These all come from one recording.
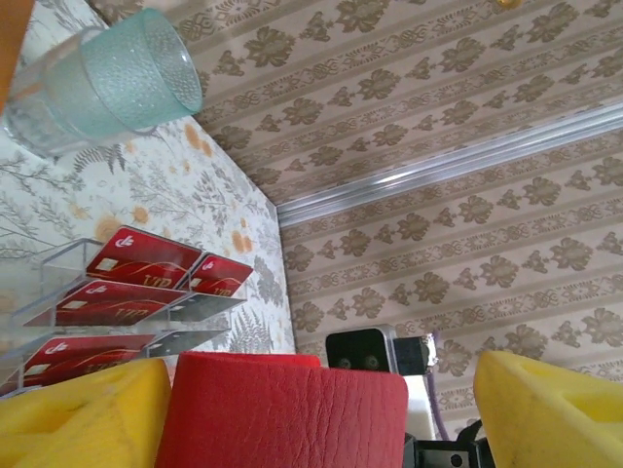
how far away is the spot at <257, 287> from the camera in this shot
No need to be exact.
~664 mm
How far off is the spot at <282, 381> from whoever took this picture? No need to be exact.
~81 mm
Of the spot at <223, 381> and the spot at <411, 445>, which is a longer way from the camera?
the spot at <411, 445>
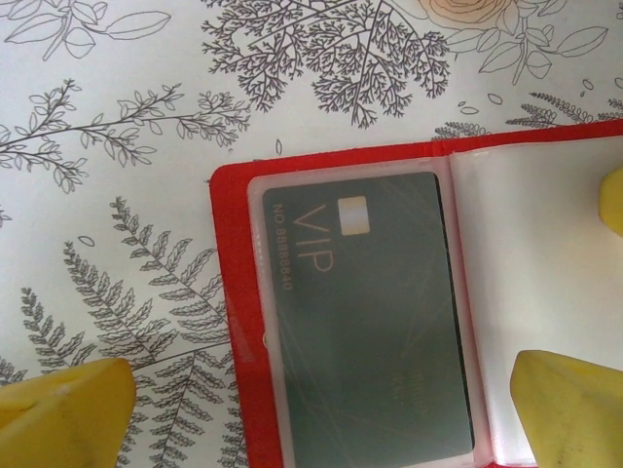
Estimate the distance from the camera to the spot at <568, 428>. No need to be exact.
~74 mm
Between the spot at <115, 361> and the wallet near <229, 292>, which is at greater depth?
the wallet near <229, 292>
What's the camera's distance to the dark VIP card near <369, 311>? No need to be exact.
~112 mm
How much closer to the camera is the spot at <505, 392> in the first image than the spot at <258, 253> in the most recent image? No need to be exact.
31 mm
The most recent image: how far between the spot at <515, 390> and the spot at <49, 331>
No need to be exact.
~131 mm
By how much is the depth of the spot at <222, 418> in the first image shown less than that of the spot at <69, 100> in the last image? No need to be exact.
40 mm
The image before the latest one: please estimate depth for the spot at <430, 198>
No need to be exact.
~848 mm
